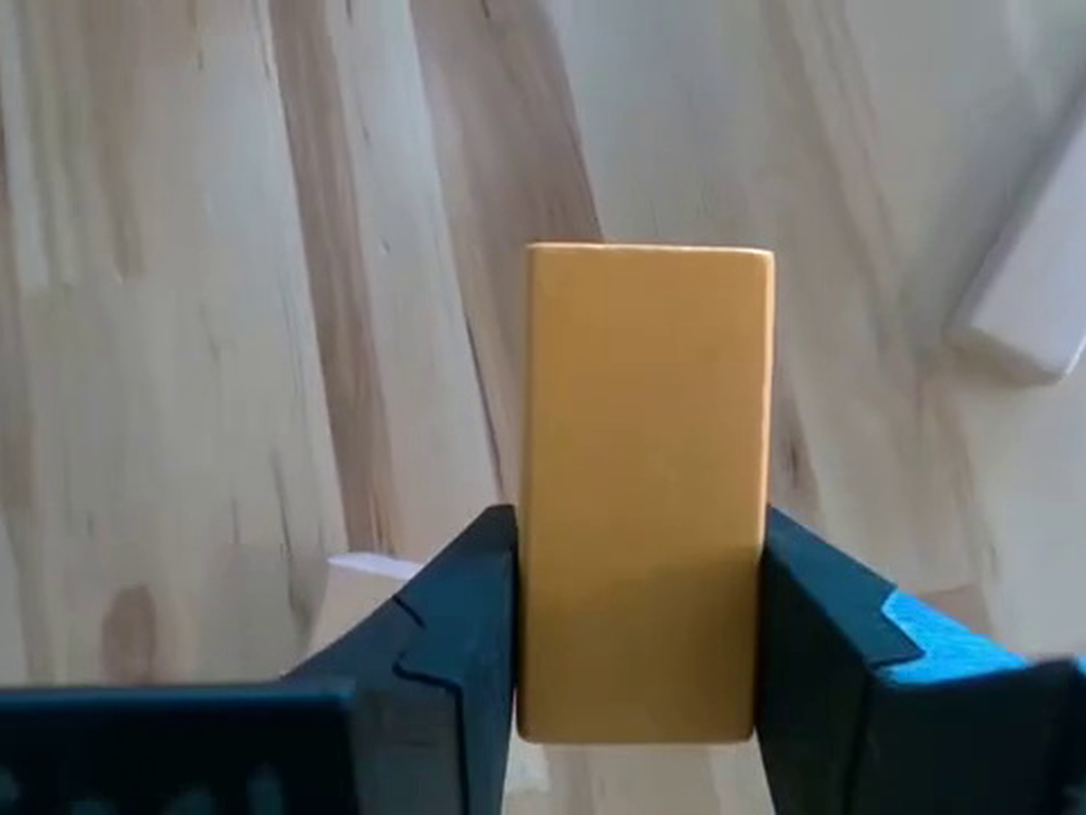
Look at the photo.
> Give me the width of the oblong orange block at (643,453), please. Use inches.
That'd be about 1.1 in.
> The oblong orange block at (643,453): how long? Use inches.
It's 2.3 in long.
> How much distance separates the camera from the oblong orange block at (643,453)? Use inches.
Close to 3.4 in.
